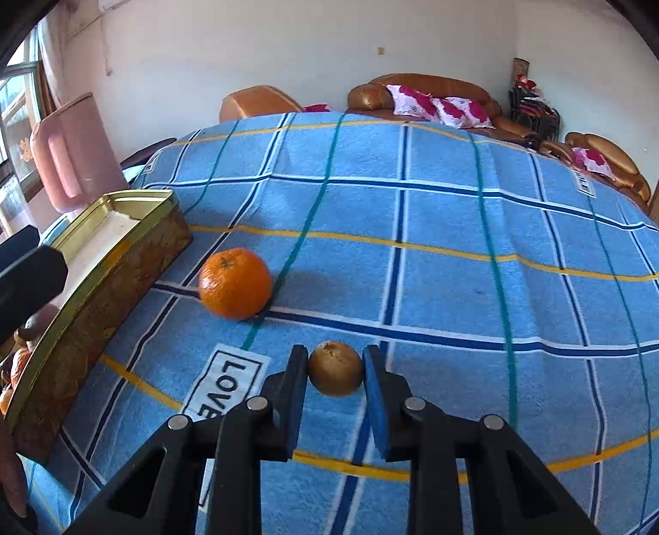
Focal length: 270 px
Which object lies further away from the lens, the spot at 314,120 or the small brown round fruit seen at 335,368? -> the spot at 314,120
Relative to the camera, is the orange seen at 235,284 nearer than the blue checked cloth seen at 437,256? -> yes
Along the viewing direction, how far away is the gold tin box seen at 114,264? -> approx. 150 millimeters
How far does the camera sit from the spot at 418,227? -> approx. 208 millimeters
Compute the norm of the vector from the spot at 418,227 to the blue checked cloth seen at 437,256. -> approx. 34 millimeters
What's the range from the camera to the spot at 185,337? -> approx. 149 millimeters
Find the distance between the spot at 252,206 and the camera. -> approx. 254 millimeters
